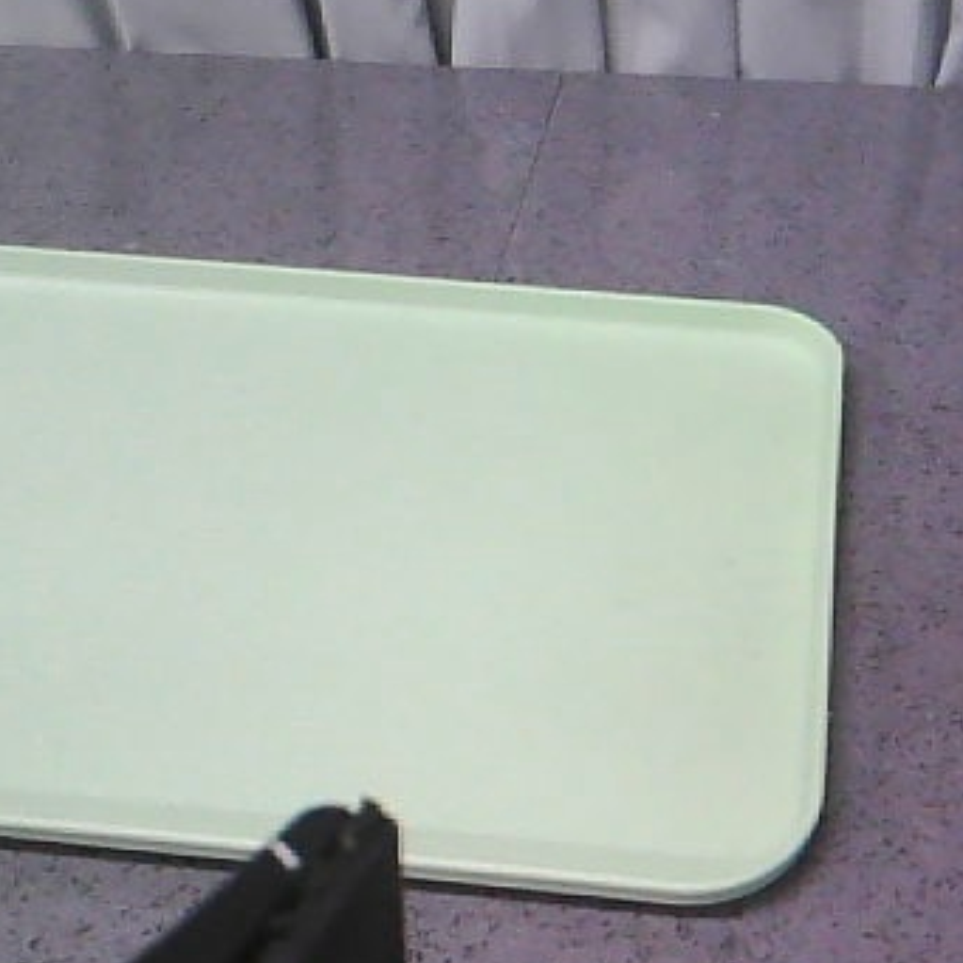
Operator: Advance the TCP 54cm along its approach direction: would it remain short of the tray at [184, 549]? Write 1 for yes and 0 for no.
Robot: 0
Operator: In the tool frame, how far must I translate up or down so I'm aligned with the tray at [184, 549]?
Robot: 9.2cm down
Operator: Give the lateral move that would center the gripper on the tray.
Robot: 16.3cm to the left
